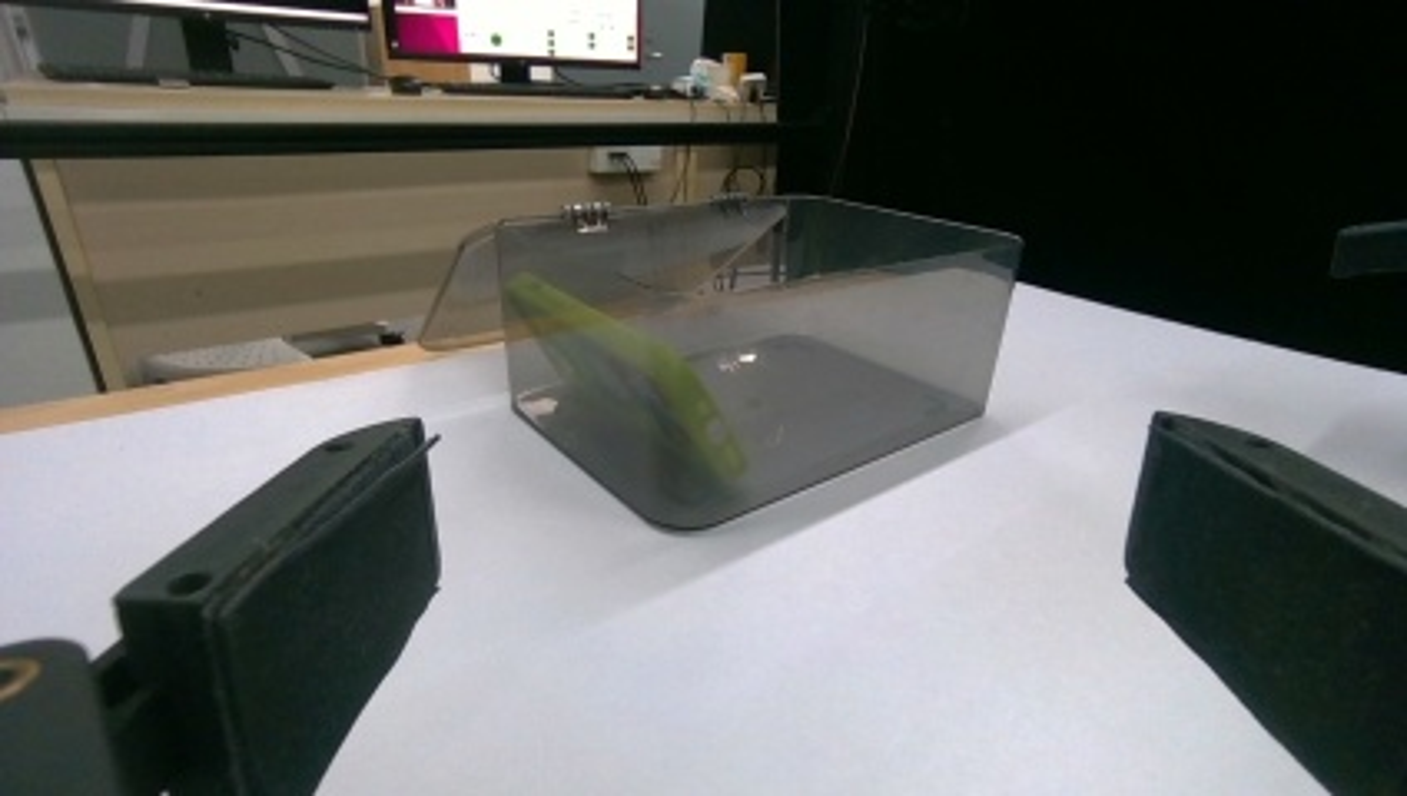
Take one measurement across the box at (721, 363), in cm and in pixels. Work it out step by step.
Physical span ≈ 25.0 cm
Endpoints: (509, 363), (993, 363)
Span in pixels = 993 - 509 = 484 px
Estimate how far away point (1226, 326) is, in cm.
118.4
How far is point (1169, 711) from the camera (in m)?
0.209
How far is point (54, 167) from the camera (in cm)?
106.4
